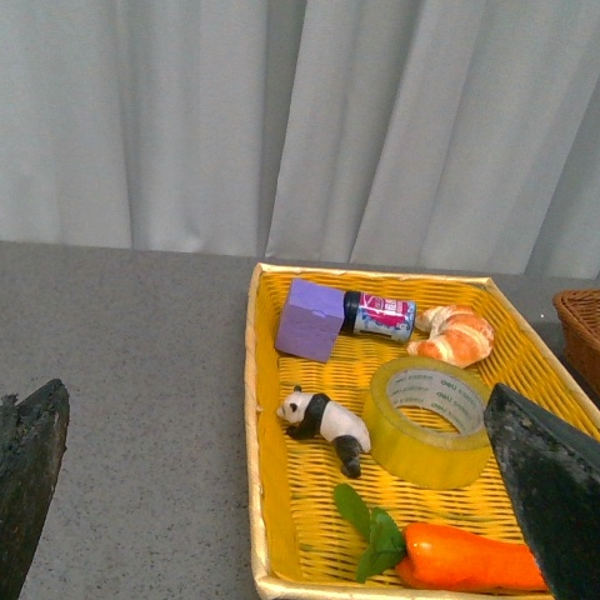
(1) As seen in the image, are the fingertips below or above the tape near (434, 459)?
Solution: above
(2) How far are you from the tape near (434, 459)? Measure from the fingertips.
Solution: 13.6 inches
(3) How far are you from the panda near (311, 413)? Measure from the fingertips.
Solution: 13.3 inches
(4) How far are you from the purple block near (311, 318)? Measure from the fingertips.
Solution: 16.3 inches
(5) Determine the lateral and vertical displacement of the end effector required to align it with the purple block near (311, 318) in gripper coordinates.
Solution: 3.0 inches right, 7.8 inches down
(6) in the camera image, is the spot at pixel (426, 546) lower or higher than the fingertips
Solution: lower
